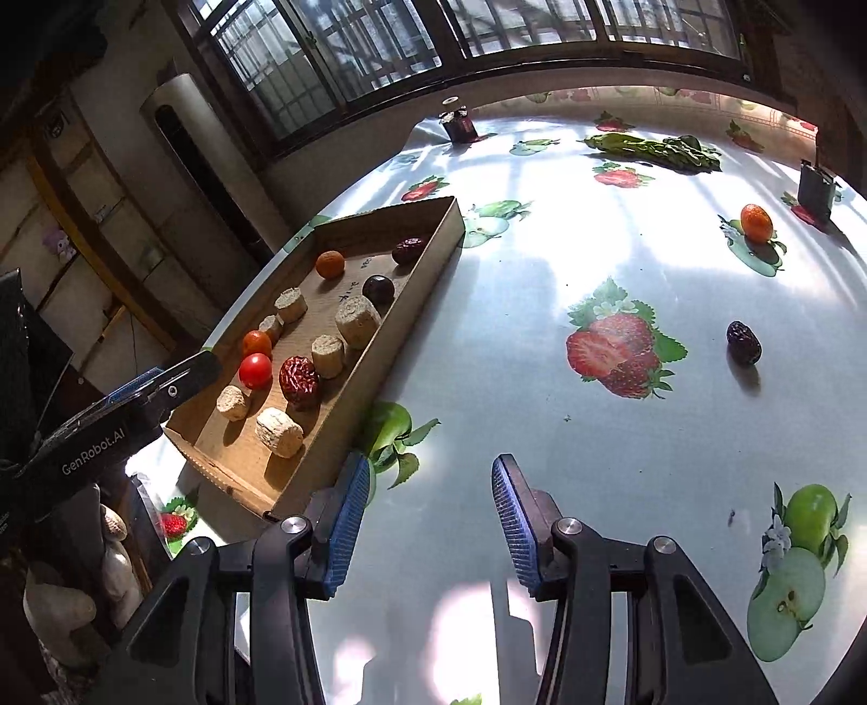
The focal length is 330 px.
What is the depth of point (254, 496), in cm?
17.8
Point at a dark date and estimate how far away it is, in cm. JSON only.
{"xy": [299, 380], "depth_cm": 21.6}
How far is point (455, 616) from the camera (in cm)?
11.9
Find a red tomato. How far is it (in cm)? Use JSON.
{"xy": [254, 370], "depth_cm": 24.8}
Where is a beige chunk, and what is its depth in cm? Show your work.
Pixel: (356, 319)
Opposite edges: (341, 333), (376, 310)
Size in pixels = √((376 − 341)² + (333 − 310)²) = 42 px
Physical size ≈ 2.9 cm
Distance = focal length × physical size ÷ size in pixels = 330 × 2.9 ÷ 42 = 22.8 cm
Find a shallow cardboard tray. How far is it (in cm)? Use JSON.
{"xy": [227, 454], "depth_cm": 23.5}
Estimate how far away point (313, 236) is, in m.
0.376
